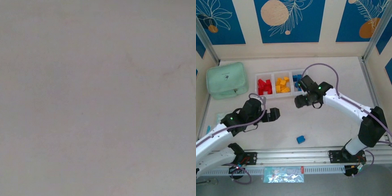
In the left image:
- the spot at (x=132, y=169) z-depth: 29 centimetres
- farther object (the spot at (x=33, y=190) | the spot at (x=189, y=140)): the spot at (x=189, y=140)
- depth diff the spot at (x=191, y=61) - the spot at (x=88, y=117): 7 centimetres
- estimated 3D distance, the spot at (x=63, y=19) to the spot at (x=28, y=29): 3 centimetres
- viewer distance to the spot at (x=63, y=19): 27 centimetres
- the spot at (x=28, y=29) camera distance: 26 centimetres
